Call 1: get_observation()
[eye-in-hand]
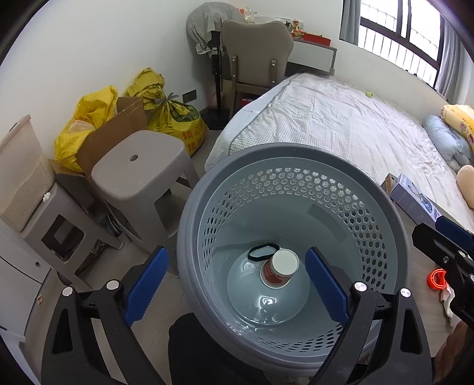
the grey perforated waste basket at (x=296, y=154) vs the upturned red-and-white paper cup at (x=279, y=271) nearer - The grey perforated waste basket.
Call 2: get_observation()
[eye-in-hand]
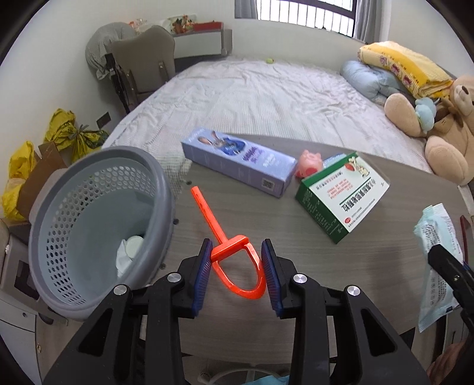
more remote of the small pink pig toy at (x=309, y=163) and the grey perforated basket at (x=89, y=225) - The grey perforated basket.
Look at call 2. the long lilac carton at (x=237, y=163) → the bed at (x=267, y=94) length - 57 centimetres.
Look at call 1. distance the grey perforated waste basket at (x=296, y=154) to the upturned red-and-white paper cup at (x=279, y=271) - 20 centimetres.
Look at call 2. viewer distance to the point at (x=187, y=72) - 89 centimetres.
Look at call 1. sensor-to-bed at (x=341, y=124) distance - 54 centimetres.
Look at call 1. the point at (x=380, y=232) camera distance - 19 centimetres.
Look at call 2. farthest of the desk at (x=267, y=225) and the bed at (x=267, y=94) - The bed.
